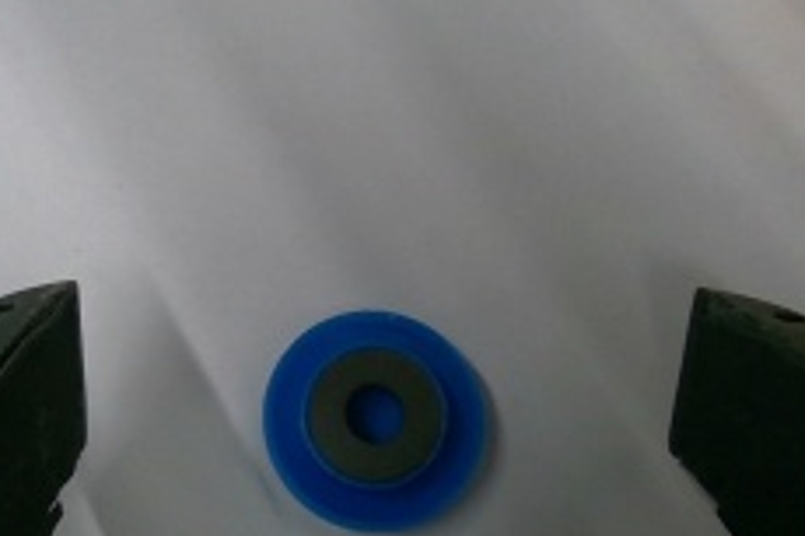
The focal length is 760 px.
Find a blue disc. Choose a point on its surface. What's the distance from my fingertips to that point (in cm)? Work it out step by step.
Where the fingertips would meet: at (363, 310), depth ≈ 11.2 cm
Blue disc: at (383, 502), depth ≈ 9.8 cm
Ahead = object depth - fingertip depth = 9.8 - 11.2 = -1.4 cm
Right of the fingertips ≈ 0.1 cm
Down from the fingertips ≈ 2.4 cm
Straight-line distance = sqrt(ahead^2 + right^2 + down^2) = sqrt((-1.4)^2 + 0.1^2 + 2.4^2) = 2.8 cm
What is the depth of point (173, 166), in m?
0.12
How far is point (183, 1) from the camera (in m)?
0.13
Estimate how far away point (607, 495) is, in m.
0.10
